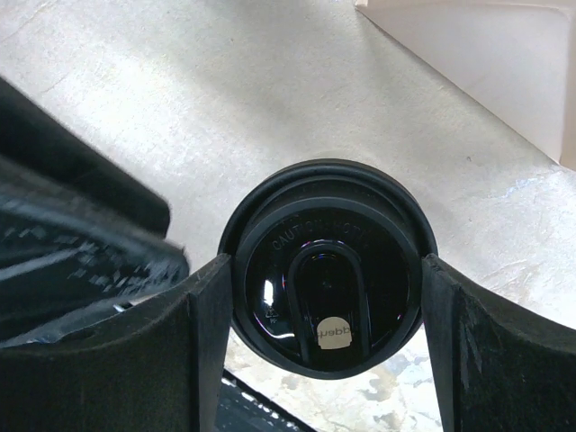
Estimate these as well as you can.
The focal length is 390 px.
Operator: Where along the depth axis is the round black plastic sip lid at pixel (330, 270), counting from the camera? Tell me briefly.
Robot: 0.141 m from the camera.
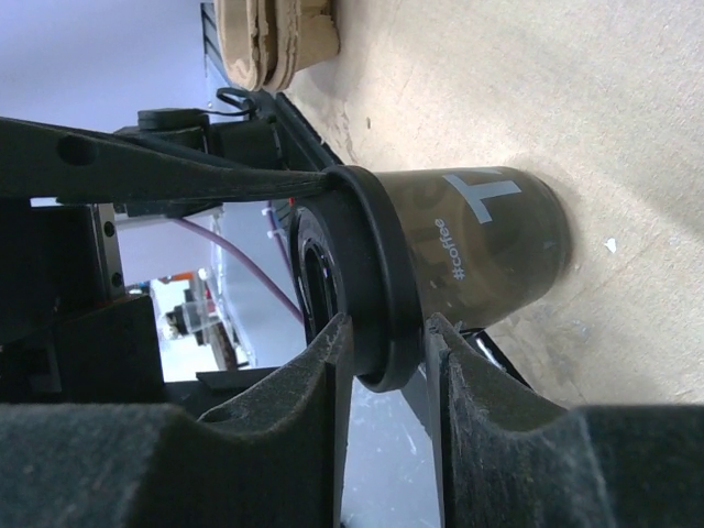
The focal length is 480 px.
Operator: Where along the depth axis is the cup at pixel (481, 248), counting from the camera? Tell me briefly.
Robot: 0.170 m from the camera.
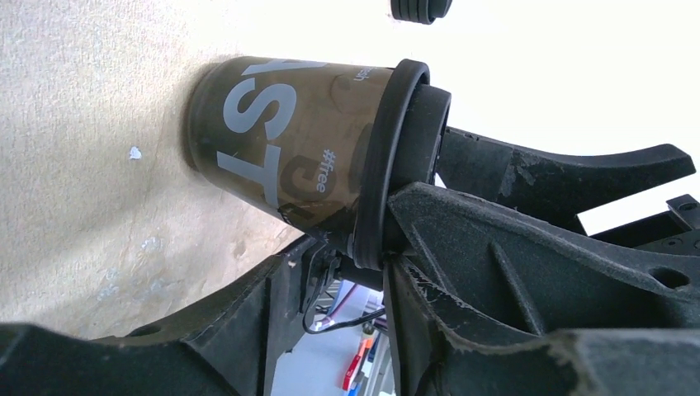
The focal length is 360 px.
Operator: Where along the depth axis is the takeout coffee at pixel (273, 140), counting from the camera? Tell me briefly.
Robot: 0.136 m from the camera.
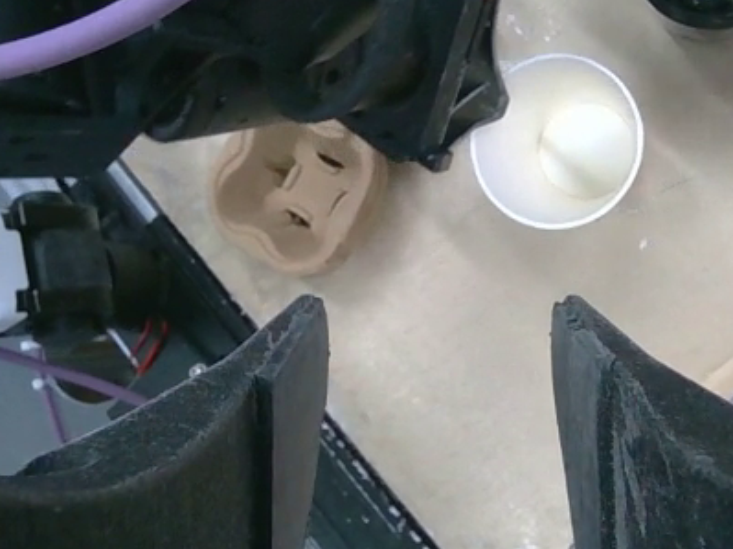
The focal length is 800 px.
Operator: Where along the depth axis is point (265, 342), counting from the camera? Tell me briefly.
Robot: 0.120 m from the camera.
